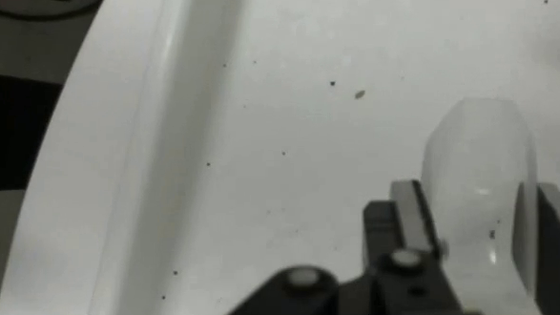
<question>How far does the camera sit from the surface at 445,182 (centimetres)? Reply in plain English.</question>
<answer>The depth is 16.6 centimetres.</answer>
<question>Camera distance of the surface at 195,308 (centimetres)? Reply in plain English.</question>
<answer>28.8 centimetres, roughly.</answer>
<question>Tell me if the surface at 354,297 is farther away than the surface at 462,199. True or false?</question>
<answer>False</answer>
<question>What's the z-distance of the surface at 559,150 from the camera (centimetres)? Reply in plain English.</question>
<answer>Maybe 23.2 centimetres.</answer>
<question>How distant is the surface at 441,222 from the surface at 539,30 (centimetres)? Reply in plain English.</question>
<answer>My estimate is 10.8 centimetres.</answer>
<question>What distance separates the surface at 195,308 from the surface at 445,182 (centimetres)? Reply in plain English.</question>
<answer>They're about 15.2 centimetres apart.</answer>
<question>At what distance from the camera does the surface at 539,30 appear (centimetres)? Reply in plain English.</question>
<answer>Looks like 23.5 centimetres.</answer>
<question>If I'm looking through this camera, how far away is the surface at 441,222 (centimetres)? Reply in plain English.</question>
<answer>16.1 centimetres or so.</answer>
